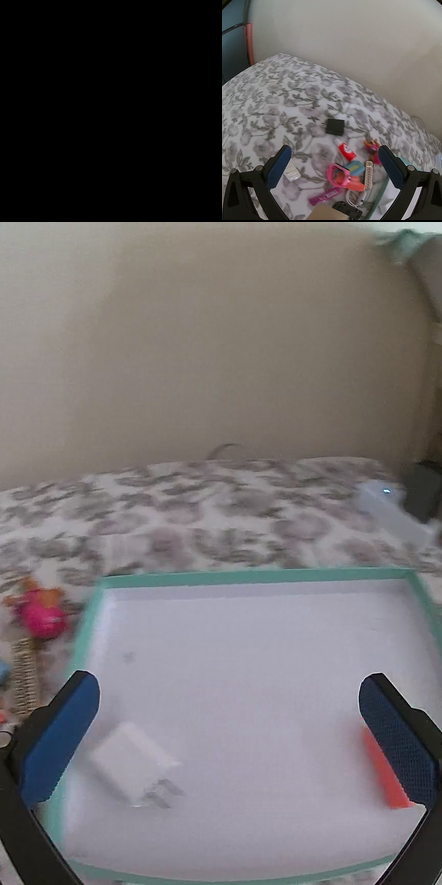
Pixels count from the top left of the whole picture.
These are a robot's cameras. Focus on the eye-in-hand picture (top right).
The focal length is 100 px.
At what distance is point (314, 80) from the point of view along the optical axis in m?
0.457

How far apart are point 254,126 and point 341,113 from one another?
29.2 centimetres

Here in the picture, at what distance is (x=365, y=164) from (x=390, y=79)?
38.8 cm

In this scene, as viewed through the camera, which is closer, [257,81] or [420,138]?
[420,138]

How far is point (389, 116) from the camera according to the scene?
0.386 m

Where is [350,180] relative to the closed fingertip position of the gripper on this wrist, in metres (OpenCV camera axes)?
(0.038, 0.109, 0.058)

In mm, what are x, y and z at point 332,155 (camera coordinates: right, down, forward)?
(2, 120, 257)

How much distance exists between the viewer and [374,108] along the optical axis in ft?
1.314

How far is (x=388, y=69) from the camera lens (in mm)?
400

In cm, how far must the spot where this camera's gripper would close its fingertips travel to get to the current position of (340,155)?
15.5

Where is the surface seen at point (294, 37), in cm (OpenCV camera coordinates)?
(-26.4, -50.5, 56.0)

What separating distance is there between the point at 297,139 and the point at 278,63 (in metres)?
0.514

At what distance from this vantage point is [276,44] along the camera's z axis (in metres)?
0.679

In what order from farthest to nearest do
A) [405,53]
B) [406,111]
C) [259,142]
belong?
[406,111] > [405,53] > [259,142]

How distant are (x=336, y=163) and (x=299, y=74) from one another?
42.6 centimetres

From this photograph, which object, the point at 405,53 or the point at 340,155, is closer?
the point at 340,155

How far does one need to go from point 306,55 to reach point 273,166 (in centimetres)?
67.2

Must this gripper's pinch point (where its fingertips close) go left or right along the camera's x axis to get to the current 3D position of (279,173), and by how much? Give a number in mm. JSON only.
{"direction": "left", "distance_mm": 49}

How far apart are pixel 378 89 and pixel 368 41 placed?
9.48 inches

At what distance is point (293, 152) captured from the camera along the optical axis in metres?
0.243

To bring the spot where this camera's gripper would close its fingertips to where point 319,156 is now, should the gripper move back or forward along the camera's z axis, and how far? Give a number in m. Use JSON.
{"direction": "forward", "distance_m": 0.121}

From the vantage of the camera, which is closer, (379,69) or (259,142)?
(259,142)

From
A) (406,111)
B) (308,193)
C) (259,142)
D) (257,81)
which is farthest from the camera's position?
(406,111)

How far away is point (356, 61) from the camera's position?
1.518ft

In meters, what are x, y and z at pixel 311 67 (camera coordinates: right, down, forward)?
(-0.112, -0.241, 0.539)

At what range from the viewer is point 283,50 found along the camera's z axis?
670mm

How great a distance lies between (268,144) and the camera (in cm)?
24.0
